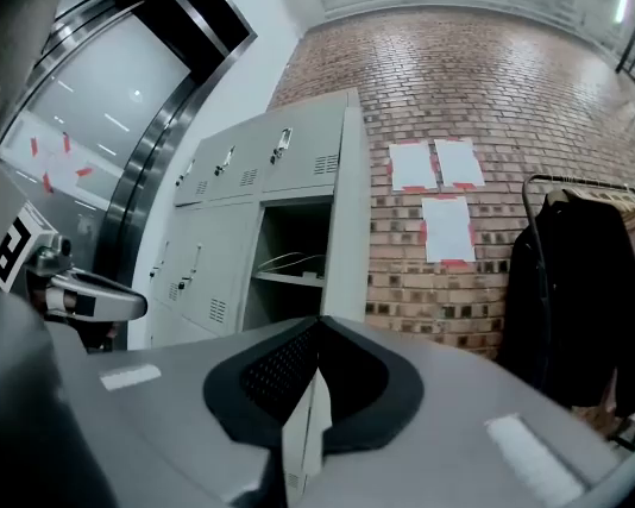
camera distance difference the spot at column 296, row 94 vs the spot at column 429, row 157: 553 millimeters
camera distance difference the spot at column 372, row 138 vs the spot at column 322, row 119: 376 millimeters
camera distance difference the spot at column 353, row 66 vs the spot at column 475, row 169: 476 millimeters
